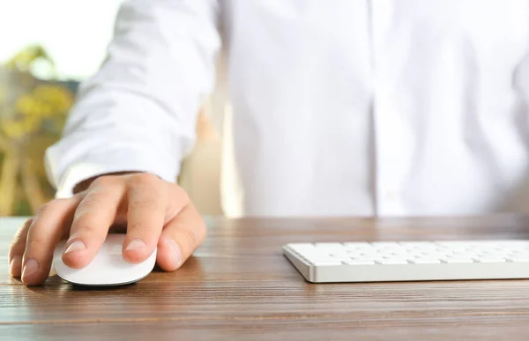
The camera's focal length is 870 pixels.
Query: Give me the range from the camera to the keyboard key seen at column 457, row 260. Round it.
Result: Approx. 19 in.
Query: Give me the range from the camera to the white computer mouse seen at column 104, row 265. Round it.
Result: Approx. 18 in.
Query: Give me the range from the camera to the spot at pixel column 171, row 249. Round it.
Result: Approx. 20 in.
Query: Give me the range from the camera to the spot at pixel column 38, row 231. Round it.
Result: Approx. 19 in.
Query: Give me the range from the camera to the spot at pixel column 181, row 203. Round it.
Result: Approx. 23 in.
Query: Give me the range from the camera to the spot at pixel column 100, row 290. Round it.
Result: Approx. 18 in.
